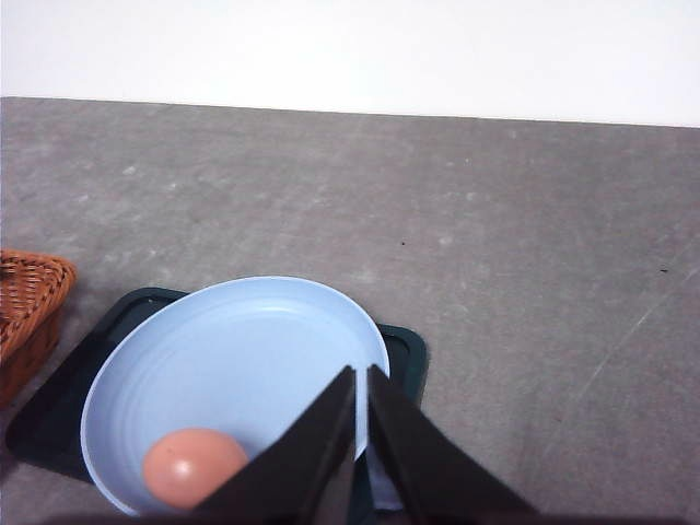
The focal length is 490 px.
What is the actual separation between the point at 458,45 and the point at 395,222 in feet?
0.92

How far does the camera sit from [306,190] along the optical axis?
1.869 feet

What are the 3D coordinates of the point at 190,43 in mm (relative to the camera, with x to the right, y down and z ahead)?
(-247, -319, 728)

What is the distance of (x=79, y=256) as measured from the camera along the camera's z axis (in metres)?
0.50

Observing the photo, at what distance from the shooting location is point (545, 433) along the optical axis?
12.63 inches

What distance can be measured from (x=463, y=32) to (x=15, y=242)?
57.2cm

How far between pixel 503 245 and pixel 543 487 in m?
0.23

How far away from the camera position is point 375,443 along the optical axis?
0.10 m

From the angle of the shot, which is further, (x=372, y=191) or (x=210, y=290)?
(x=372, y=191)

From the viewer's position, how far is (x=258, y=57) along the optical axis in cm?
71.5

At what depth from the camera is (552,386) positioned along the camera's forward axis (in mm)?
348

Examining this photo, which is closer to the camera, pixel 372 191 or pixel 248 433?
pixel 248 433

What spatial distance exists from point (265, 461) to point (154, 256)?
1.502 feet

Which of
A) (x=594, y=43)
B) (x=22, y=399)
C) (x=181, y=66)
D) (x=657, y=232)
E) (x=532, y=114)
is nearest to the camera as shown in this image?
(x=22, y=399)

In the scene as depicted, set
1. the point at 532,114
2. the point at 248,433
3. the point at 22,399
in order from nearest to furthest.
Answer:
the point at 248,433, the point at 22,399, the point at 532,114

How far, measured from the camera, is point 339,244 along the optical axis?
489 millimetres

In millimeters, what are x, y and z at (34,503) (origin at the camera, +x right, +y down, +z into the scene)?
(-204, 152, 309)

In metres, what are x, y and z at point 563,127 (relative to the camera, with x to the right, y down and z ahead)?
(0.265, -0.174, 0.645)

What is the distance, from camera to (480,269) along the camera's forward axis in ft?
1.46

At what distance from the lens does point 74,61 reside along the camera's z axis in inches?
31.46

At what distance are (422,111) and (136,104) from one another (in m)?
0.47

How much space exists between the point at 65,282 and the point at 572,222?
1.482ft

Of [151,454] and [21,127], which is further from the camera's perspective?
[21,127]
